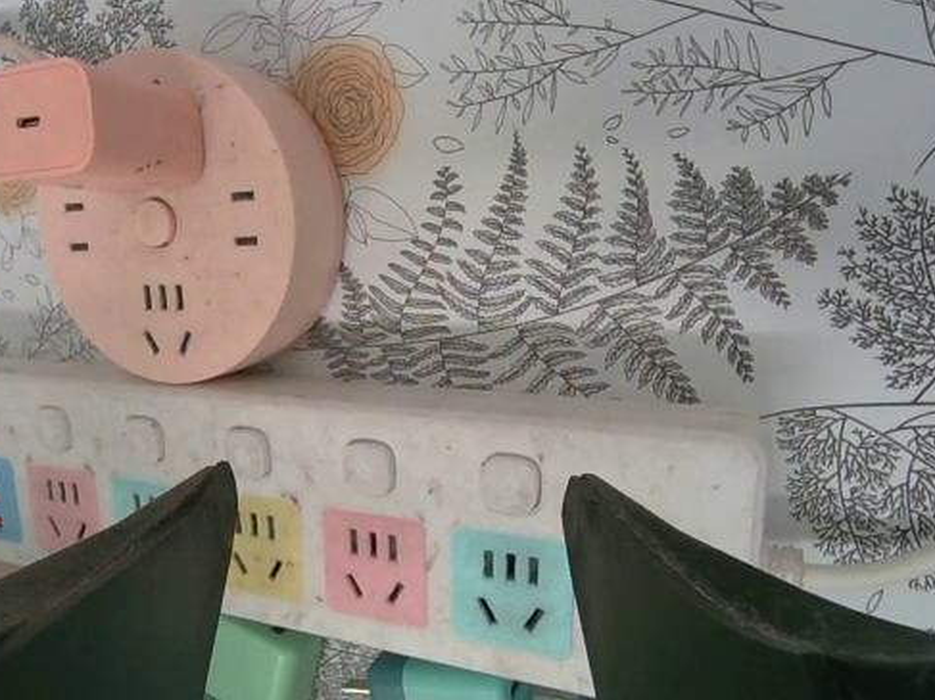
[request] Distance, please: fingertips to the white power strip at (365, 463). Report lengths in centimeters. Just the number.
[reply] 6.6
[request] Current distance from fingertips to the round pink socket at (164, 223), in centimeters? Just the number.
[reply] 12.7
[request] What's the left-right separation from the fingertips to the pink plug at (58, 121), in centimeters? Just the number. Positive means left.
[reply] 8.4
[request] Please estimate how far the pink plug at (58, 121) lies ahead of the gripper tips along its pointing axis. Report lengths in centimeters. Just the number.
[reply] 8.6
